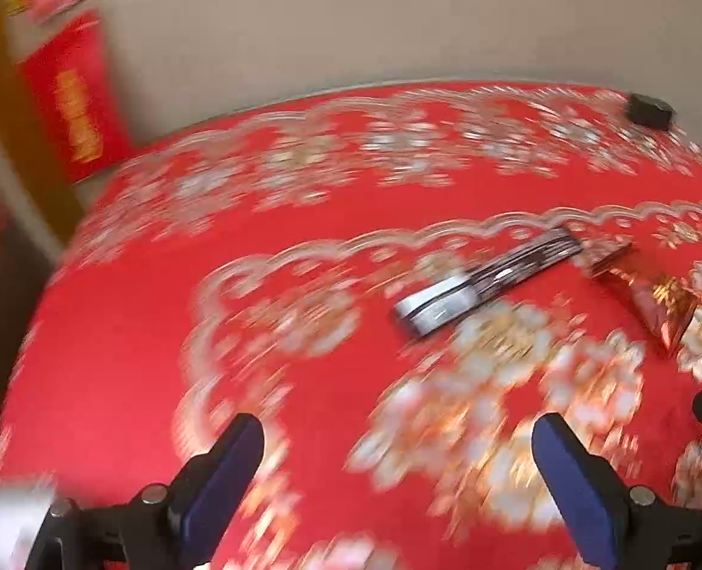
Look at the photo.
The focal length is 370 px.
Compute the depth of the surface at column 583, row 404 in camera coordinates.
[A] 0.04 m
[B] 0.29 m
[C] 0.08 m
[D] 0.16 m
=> [D]
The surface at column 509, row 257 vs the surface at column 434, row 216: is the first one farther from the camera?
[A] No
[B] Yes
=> [A]
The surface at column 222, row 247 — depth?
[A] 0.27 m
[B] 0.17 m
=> [A]
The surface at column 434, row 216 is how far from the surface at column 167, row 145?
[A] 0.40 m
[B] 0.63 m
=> [A]
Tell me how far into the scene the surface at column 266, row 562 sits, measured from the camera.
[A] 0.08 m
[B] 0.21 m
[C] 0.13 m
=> [C]
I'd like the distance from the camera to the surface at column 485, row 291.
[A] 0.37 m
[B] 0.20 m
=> [B]
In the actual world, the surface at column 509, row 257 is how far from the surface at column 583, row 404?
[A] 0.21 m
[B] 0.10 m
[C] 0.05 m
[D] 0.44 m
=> [B]
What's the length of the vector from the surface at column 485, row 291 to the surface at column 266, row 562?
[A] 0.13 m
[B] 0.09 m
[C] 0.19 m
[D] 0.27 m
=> [C]
